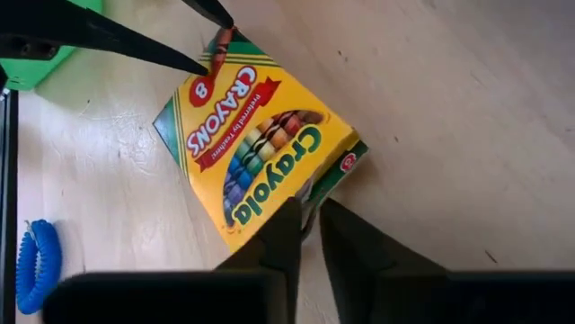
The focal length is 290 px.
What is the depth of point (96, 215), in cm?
19.2
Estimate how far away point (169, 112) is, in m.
0.160
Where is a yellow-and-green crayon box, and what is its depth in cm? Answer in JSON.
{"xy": [264, 148], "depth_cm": 11.7}
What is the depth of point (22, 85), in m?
0.274
